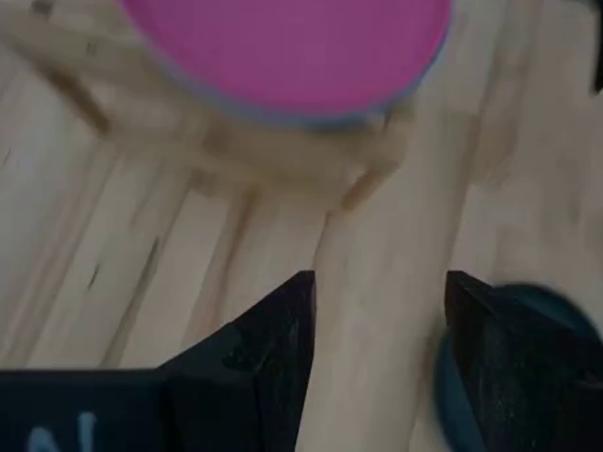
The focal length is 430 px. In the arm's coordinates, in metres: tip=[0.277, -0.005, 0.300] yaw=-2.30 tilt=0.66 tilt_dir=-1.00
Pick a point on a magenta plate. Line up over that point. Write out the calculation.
Magenta plate: pixel (281, 39)
Going straight down, the gripper lands at: (295, 332)
Error right in the picture ≈ -0.030 m
Error up in the picture ≈ 0.152 m
Picture right, in the arm's axes = (cos(yaw), sin(yaw)) = (cos(-2.30), sin(-2.30)) = (-0.666, -0.746)
Picture up, in the arm's axes = (-sin(yaw), cos(yaw)) = (0.746, -0.666)
Move = error right × picture right + error up × picture up = -0.030 × (-0.666, -0.746) + 0.152 × (0.746, -0.666) = (0.133, -0.079) m
Target = tip + move = (0.277, -0.005) + (0.133, -0.079) = (0.410, -0.084) m
Length of the move = √(0.133² + (-0.079)²) = 0.155 m
Lined up already (within 0.02 m)? 0.155 ≥ 0.02, so no
